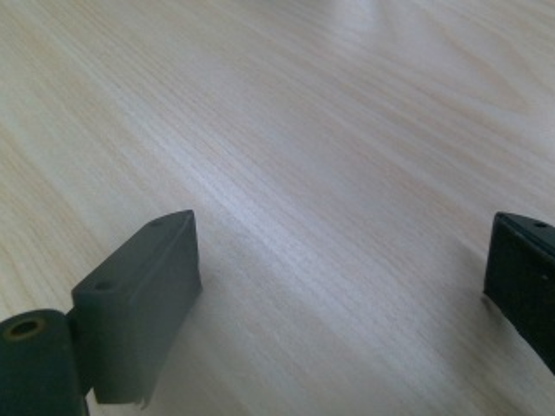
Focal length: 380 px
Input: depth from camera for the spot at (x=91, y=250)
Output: Somewhere near 11.2 centimeters.
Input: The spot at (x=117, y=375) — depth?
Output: Around 6.6 centimeters.
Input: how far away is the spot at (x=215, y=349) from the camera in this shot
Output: Its depth is about 9.8 centimeters.
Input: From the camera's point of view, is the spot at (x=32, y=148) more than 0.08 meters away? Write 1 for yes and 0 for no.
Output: 1
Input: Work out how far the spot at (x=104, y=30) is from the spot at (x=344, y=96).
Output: Straight line: 9.9 centimeters.
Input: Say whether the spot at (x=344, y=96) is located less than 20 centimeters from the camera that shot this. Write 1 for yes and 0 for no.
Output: 1
